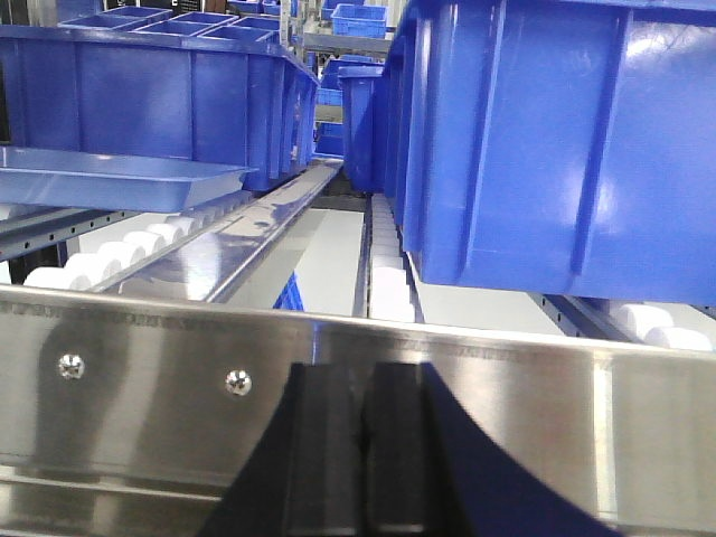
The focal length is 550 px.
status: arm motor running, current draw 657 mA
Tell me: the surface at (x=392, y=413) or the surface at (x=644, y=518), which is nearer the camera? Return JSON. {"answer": "surface at (x=392, y=413)"}
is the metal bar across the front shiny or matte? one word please shiny
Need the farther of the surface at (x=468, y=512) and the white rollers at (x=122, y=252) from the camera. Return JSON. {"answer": "white rollers at (x=122, y=252)"}
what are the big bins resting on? a metal rack with rollers
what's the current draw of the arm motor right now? the arm motor is drawing 657 mA.
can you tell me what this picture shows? blue plastic bins and a shallow blue tray sit on a metal rack with white rollers, with the dark gripper at the bottom of the view.
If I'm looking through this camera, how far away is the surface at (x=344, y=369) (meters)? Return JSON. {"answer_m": 0.105}
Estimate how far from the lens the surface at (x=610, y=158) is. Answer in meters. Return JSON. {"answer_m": 0.298}
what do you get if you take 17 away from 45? it's 28
